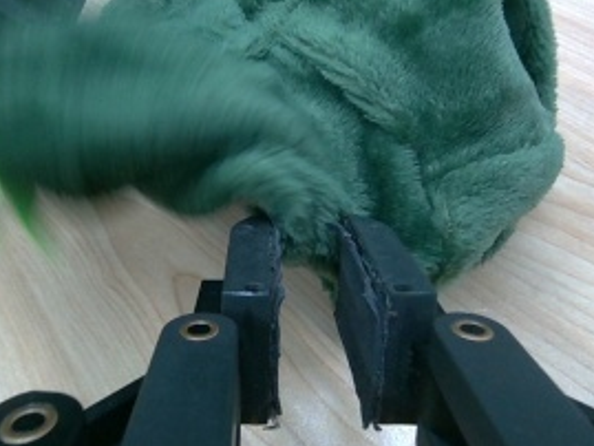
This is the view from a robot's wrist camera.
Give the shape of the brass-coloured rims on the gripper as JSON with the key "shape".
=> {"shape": "round"}
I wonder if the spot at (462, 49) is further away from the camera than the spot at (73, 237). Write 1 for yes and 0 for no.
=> 0
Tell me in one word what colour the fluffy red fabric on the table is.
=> Green
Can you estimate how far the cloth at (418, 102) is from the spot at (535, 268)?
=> 0.076 m
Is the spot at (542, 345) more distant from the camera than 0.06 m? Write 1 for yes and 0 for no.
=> 1
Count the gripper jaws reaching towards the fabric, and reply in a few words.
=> Two jaws
